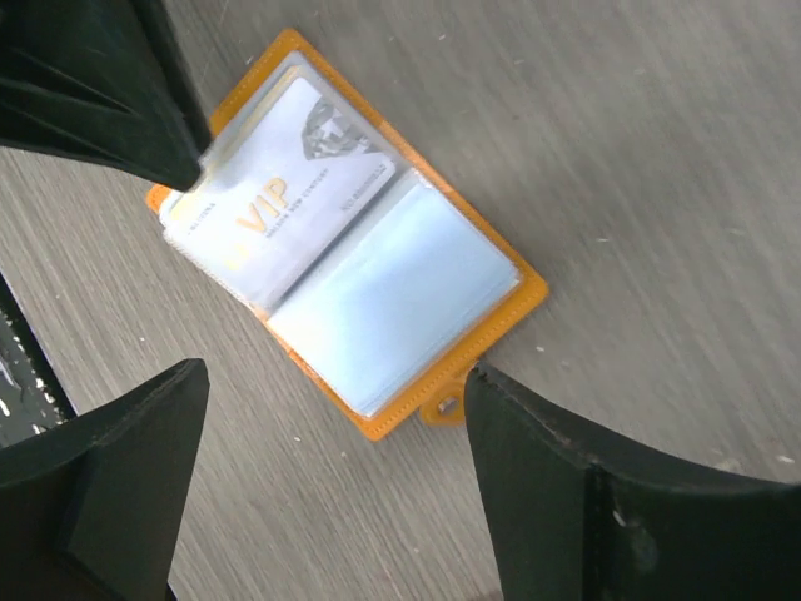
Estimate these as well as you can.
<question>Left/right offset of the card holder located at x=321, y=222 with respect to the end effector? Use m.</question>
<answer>left by 0.006 meters</answer>
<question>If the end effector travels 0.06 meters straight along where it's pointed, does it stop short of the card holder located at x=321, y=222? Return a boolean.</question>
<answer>true</answer>
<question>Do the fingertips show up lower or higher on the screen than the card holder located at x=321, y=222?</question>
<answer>lower</answer>
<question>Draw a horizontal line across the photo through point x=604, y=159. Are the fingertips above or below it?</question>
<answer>below</answer>
